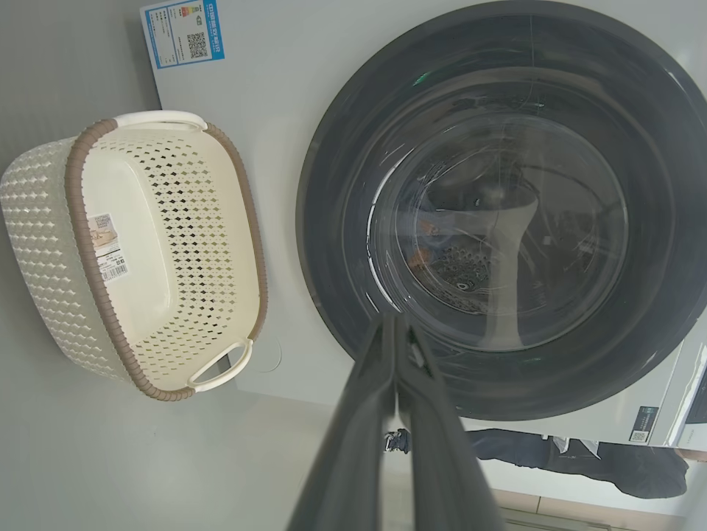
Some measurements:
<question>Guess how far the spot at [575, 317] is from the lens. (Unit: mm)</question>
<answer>approximately 381 mm</answer>
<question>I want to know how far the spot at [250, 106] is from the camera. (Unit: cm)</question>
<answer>approximately 40.9 cm</answer>
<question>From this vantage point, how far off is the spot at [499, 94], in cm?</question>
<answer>approximately 32.9 cm</answer>
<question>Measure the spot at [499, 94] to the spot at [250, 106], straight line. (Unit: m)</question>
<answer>approximately 0.268 m</answer>
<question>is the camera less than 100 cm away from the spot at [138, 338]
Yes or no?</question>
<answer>yes</answer>
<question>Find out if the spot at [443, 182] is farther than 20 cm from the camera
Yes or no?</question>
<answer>yes</answer>
